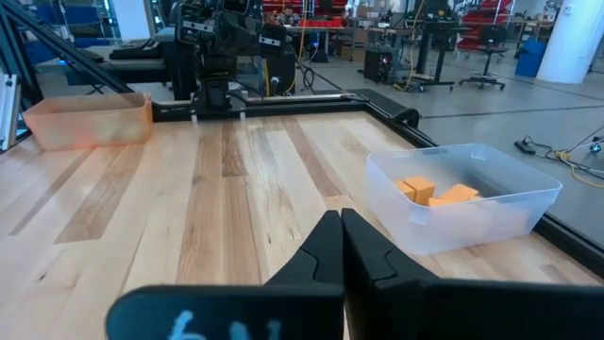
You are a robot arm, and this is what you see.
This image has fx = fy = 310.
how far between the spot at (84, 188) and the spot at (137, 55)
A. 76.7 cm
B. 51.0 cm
A. 76.7 cm
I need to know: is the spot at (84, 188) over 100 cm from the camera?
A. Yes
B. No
B. No
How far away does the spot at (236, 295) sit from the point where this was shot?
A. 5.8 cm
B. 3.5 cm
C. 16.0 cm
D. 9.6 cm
B. 3.5 cm
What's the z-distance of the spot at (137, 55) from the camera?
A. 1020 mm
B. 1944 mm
A. 1020 mm
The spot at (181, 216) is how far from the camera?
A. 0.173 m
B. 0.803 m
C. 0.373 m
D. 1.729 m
C. 0.373 m
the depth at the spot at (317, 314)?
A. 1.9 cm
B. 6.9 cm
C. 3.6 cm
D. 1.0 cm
C. 3.6 cm
